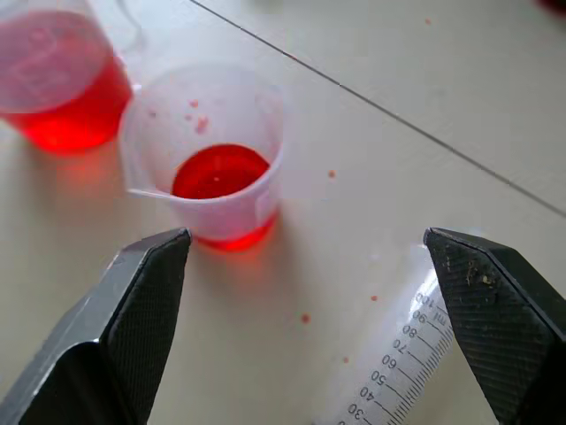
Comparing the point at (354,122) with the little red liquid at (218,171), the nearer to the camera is the little red liquid at (218,171).
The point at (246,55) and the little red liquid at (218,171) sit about 12.6 centimetres from each other.
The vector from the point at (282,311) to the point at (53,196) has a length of 17.7 centimetres.
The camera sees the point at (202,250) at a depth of 22.9 centimetres.
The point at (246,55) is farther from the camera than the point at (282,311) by 7.5 centimetres.
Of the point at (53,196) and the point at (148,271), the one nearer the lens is the point at (148,271).
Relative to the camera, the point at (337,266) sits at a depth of 22.4 centimetres.
